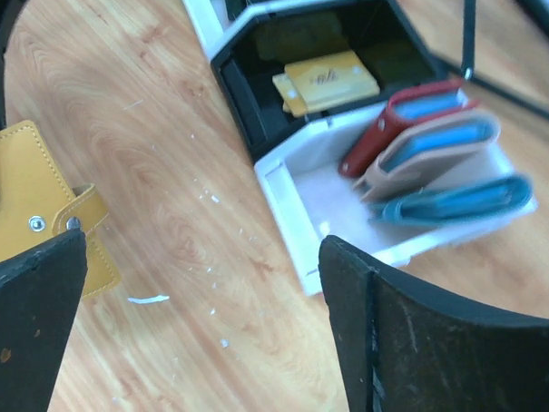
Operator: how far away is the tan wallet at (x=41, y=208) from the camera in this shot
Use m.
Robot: 0.205
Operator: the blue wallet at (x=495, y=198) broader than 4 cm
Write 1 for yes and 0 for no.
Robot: 0
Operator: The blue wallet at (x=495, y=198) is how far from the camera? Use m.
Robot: 0.269
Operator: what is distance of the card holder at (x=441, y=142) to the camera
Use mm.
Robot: 282
